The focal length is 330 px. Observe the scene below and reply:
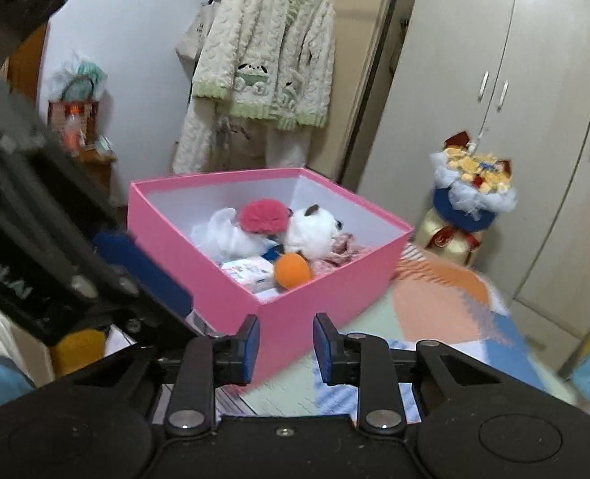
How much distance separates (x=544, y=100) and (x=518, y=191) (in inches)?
12.50

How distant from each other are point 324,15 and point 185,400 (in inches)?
53.50

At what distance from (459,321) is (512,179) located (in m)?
0.733

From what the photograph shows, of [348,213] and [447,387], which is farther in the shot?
[348,213]

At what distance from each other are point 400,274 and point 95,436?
49.2 centimetres

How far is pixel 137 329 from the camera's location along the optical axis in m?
0.096

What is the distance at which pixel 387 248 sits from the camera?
35.9 cm

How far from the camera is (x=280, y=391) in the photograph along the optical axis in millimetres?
279

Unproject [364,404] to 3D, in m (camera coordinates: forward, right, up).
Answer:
(0.063, 0.015, -0.034)

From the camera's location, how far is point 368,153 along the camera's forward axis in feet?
4.209

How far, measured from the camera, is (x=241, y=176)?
428mm

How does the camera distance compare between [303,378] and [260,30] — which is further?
[260,30]

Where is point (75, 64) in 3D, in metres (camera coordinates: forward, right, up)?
(0.999, -0.883, 0.720)

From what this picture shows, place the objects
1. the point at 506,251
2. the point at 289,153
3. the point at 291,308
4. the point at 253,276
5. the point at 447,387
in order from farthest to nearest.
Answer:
the point at 289,153
the point at 506,251
the point at 253,276
the point at 291,308
the point at 447,387

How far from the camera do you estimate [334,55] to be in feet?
4.043

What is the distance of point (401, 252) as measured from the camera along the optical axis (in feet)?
1.391

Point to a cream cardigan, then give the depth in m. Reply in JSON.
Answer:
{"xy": [262, 61], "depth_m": 1.013}

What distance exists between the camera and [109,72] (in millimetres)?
1185
